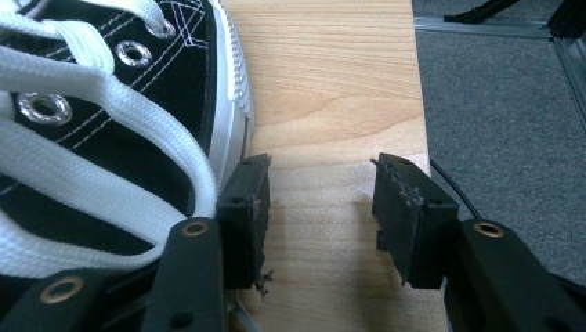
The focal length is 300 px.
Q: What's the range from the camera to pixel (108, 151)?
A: The depth is 76 mm.
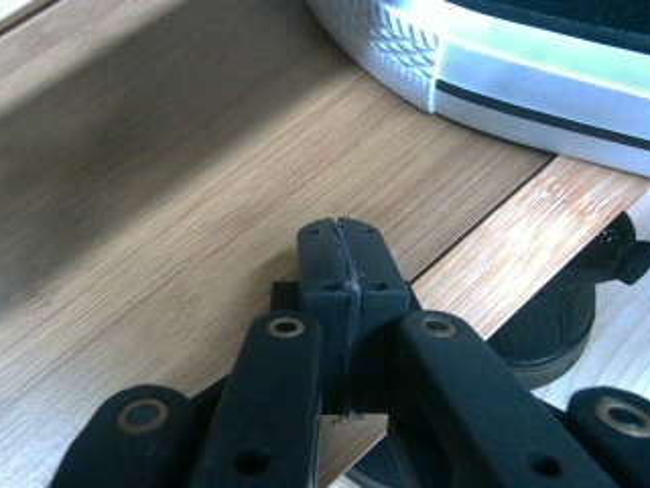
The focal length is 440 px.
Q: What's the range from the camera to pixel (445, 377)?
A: The depth is 62 mm.
